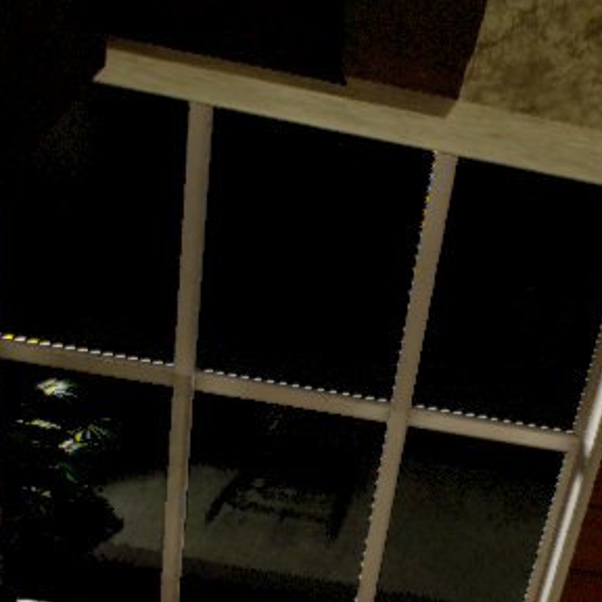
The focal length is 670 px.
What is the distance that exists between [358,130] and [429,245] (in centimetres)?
95

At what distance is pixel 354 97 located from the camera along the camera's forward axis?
194 cm

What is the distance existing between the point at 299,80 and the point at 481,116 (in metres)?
0.46

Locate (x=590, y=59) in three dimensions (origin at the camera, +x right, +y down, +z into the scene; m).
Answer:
(0.58, -0.46, 1.35)

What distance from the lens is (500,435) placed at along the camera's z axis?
4187mm

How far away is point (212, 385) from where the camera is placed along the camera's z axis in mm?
4417

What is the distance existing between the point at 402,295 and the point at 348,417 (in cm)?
87

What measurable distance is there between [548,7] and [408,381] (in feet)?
10.1

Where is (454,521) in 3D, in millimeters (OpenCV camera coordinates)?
(1064, 1530, 4346)

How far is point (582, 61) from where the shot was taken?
136 centimetres

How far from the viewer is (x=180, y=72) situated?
2.33 meters

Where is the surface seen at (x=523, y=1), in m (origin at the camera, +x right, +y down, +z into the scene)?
(0.41, -0.53, 1.28)

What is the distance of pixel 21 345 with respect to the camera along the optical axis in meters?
4.55

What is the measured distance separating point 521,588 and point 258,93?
146 inches

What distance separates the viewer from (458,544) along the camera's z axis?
4369 mm

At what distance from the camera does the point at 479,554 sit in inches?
172

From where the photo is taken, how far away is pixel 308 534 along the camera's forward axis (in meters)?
4.51
